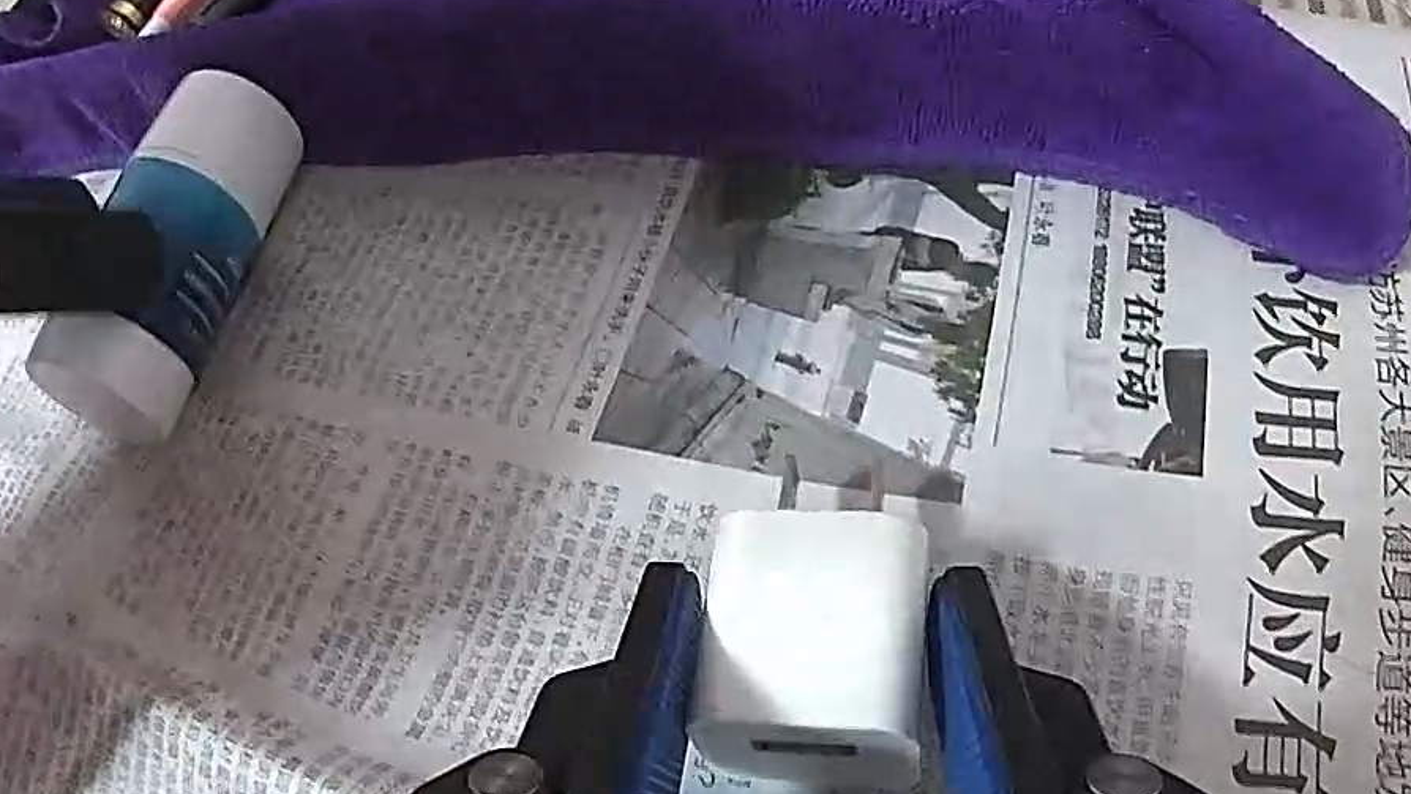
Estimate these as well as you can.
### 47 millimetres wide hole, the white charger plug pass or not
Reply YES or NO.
YES

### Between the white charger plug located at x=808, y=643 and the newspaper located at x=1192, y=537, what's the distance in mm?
63

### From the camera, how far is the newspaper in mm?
133

